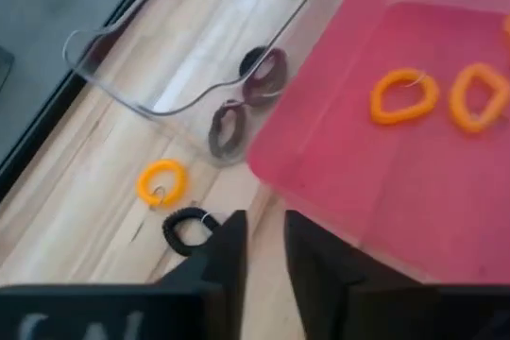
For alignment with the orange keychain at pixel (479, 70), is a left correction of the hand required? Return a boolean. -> false
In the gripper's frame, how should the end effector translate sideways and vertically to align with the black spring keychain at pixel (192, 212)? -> In the end effector's frame, pointing the fingers straight at the black spring keychain at pixel (192, 212) calls for a shift of 2.1 in left and 2.9 in down.
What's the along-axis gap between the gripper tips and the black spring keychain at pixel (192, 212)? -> To be level with the black spring keychain at pixel (192, 212), the gripper must still advance 6.0 in.
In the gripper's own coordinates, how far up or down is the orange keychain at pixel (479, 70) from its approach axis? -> Relative to where the jaws point in the wrist view, the orange keychain at pixel (479, 70) is 2.0 in up.
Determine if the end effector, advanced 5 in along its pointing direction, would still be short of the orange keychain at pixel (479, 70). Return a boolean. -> true
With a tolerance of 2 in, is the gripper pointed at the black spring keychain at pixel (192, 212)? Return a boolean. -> false
